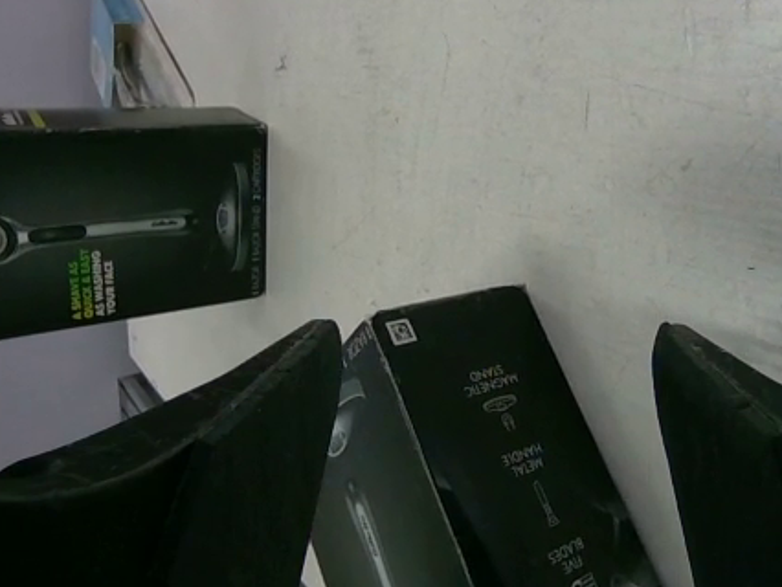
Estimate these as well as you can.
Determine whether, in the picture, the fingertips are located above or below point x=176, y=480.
above

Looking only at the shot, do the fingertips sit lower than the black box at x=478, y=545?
no

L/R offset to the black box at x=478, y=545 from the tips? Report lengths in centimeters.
0.2 left

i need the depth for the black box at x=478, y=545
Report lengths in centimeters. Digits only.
17.5

